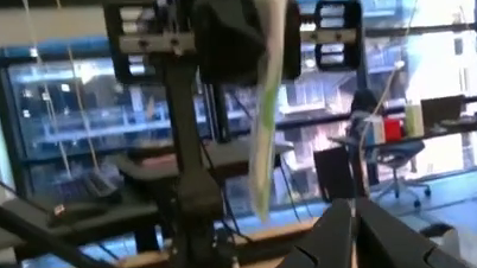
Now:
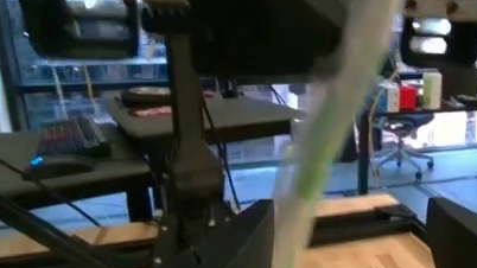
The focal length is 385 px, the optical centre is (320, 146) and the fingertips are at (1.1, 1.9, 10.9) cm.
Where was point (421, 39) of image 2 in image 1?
[327, 57]
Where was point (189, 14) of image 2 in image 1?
[194, 56]
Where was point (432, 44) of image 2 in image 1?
[334, 59]
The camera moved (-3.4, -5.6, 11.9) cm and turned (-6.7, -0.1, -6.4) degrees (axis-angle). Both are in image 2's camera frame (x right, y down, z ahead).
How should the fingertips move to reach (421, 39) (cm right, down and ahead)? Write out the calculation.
Same point in image 1: (327, 57)
Lens distortion: small
Corrected for the turn = (327, 57) rotated by (6.7, 0.1, 6.4) degrees = (341, 10)
Disparity in x = 341 - 421 = -80 px
Pixels from centre = 341 - 320 = 21 px
Depth = (focal length * move right - pixels from centre * move ahead) / disparity = (385 * (-3.4) - 21 * 11.9) / (-80) = (-1309 - 249.9) / (-80) = -1558.9 / (-80) = 19.5 cm
Right of the camera = (x - centre x) * depth / focal length = (421 - 320) * 19.5 / 385 = 5.1 cm
Down from the camera = (y - centre y) * depth / focal length = (39 - 146) * 19.5 / 385 = -5.4 cm
Offset = (right, down, depth) - fingertips = (5.1, -5.4, 19.5) - (1.1, 1.9, 10.9) = (4.0, -7.3, 8.6) cm
If I closed now, would that point be between the fingertips? no
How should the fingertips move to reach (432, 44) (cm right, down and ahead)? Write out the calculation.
Same point in image 1: (334, 59)
Lens distortion: small
Corrected for the turn = (334, 59) rotated by (6.7, 0.1, 6.4) degrees = (348, 13)
Disparity in x = 348 - 432 = -84 px
Pixels from centre = 348 - 320 = 28 px
Depth = (focal length * move right - pixels from centre * move ahead) / disparity = (385 * (-3.4) - 28 * 11.9) / (-84) = (-1309 - 333.2) / (-84) = -1642.2 / (-84) = 19.6 cm
Right of the camera = (x - centre x) * depth / focal length = (432 - 320) * 19.6 / 385 = 5.7 cm
Down from the camera = (y - centre y) * depth / focal length = (44 - 146) * 19.6 / 385 = -5.2 cm
Offset = (right, down, depth) - fingertips = (5.7, -5.2, 19.6) - (1.1, 1.9, 10.9) = (4.6, -7.1, 8.7) cm
If I closed now, would that point be between the fingertips? no
